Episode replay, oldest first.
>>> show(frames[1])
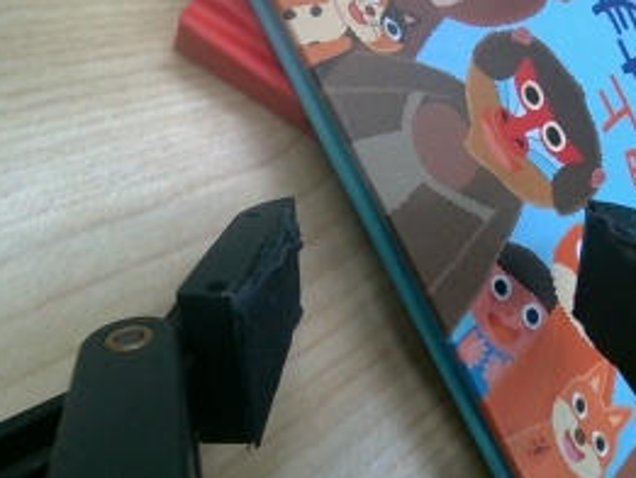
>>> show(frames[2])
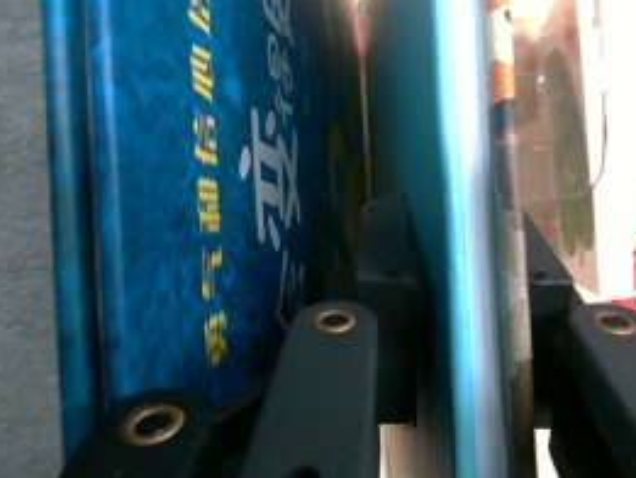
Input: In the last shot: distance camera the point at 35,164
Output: 89.4 cm
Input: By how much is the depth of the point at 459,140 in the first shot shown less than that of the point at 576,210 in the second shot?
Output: 17.4 cm
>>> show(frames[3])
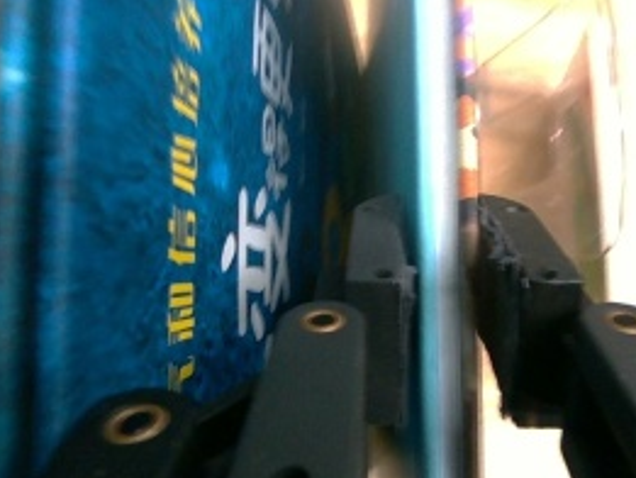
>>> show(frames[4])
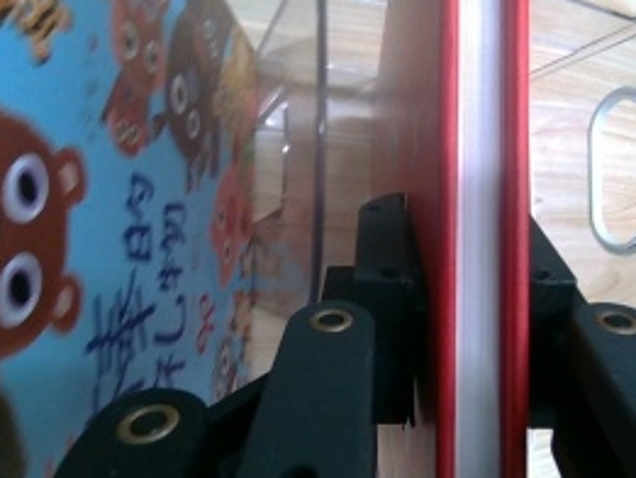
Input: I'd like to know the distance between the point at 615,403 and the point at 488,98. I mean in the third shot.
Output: 34.2 cm
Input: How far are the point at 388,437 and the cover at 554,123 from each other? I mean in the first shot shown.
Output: 7.9 cm
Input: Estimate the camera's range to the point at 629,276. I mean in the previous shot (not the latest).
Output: 24.3 cm
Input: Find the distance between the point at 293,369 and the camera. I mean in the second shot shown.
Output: 6.5 cm
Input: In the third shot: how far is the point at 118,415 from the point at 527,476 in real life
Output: 37.2 cm
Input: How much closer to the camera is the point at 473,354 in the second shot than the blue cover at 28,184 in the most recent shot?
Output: 3.8 cm
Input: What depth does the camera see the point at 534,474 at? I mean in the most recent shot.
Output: 35.3 cm
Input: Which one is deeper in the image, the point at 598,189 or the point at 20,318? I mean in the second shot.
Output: The point at 20,318
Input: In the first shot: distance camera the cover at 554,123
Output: 11.4 cm
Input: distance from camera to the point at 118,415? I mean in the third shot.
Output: 6.0 cm
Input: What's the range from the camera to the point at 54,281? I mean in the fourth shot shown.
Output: 11.5 cm
